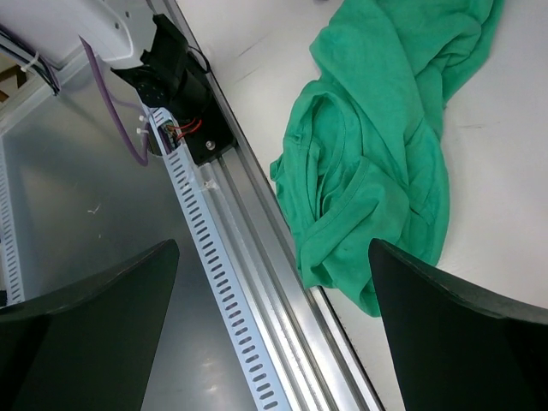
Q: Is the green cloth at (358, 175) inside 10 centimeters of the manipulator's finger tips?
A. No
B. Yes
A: A.
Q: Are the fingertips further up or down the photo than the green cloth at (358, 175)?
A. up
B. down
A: B.
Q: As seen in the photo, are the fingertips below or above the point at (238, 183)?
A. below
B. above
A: A.
